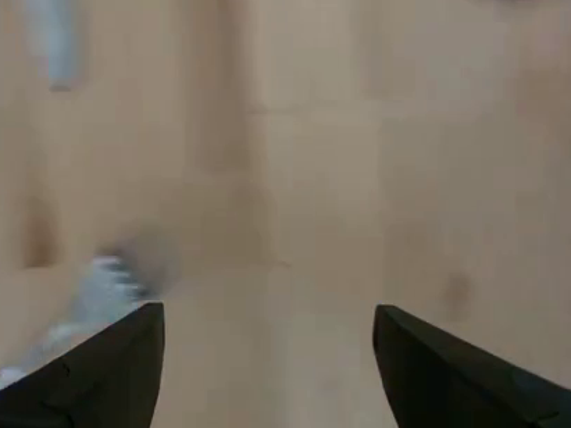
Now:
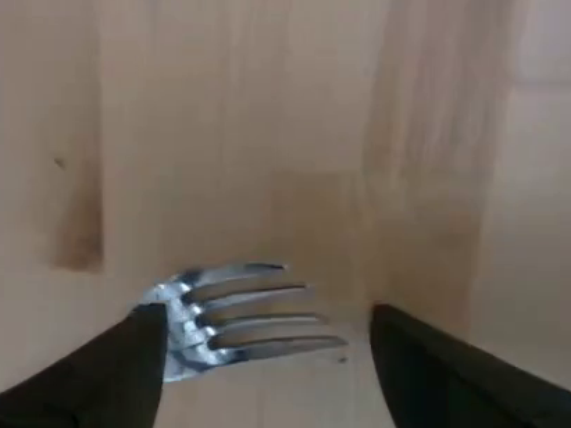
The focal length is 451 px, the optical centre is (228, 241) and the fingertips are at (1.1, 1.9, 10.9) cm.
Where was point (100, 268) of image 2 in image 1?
[55, 262]
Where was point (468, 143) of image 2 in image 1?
[242, 148]
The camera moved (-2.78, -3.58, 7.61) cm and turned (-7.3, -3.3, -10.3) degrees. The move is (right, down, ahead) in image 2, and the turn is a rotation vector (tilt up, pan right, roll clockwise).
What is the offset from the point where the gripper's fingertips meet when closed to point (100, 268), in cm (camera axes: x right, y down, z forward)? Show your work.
In image 1: (55, 262)
Lens distortion: small
Corrected for the turn = (55, 262) rotated by (7.3, 3.3, 10.3) degrees = (87, 176)
Shift in y = 176 - 268 = -92 px
Pixels from centre = 176 - 241 = -65 px
Depth = (focal length * move down - pixels from centre * move ahead) / shift = (451 * (-3.58) - (-65) * 7.61) / (-92) = (-1614.58 - (-494.65)) / (-92) = -1119.93 / (-92) = 12.2 cm
Right of the camera = (x - centre x) * depth / focal length = (100 - 228) * 12.2 / 451 = -3.5 cm
Down from the camera = (y - centre y) * depth / focal length = (268 - 241) * 12.2 / 451 = 0.7 cm
From the fingertips = (right, down, depth) - fingertips = (-3.5, 0.7, 12.2) - (1.1, 1.9, 10.9) = (-4.6, -1.2, 1.3) cm
Between the fingers? no
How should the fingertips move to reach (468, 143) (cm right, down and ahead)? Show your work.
In image 1: (242, 148)
Lens distortion: small
Corrected for the turn = (242, 148) rotated by (7.3, 3.3, 10.3) degrees = (291, 92)
Shift in x = 291 - 468 = -177 px
Pixels from centre = 291 - 228 = 63 px
Depth = (focal length * move right - pixels from centre * move ahead) / shift = (451 * (-2.78) - 63 * 7.61) / (-177) = (-1253.78 - 479.43) / (-177) = -1733.21 / (-177) = 9.8 cm
Right of the camera = (x - centre x) * depth / focal length = (468 - 228) * 9.8 / 451 = 5.2 cm
Down from the camera = (y - centre y) * depth / focal length = (143 - 241) * 9.8 / 451 = -2.1 cm
From the fingertips = (right, down, depth) - fingertips = (5.2, -2.1, 9.8) - (1.1, 1.9, 10.9) = (4.1, -4.0, -1.1) cm
Between the fingers? no
